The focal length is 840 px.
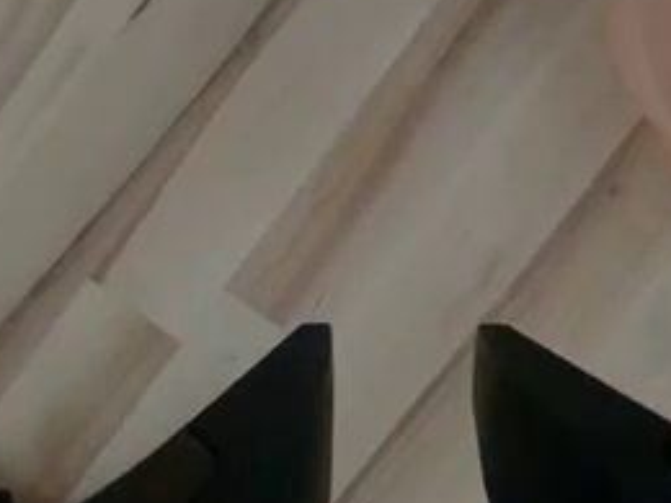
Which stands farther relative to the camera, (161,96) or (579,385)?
(161,96)

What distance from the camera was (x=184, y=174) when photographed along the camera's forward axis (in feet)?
1.094

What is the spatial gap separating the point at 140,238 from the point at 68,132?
0.050 metres

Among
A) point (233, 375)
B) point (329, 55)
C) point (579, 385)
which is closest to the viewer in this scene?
point (579, 385)

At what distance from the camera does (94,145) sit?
0.330m

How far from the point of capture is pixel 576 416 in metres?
0.078

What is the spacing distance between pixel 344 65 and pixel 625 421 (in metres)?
0.266

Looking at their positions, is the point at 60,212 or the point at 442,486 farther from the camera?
the point at 442,486

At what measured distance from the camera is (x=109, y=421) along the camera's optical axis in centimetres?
35.2

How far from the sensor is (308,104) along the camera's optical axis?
330 mm

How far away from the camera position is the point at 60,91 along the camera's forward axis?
32.6 centimetres

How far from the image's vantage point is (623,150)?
1.106 ft

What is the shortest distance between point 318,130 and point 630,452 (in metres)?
0.271

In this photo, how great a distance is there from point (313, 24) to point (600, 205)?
137 mm

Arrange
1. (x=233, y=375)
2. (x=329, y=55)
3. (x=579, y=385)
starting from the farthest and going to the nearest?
1. (x=233, y=375)
2. (x=329, y=55)
3. (x=579, y=385)

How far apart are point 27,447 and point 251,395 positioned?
304 mm

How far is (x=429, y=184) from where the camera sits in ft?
1.106

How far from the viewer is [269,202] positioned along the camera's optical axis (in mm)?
337

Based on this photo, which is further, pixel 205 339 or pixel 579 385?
pixel 205 339

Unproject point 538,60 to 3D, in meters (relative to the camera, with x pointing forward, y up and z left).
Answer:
(0.329, 0.076, -0.080)

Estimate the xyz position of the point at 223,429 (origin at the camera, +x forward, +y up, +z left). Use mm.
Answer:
(75, -16, 10)

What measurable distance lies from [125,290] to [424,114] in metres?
0.140

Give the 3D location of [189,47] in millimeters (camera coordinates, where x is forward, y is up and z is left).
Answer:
(324, 80, 57)
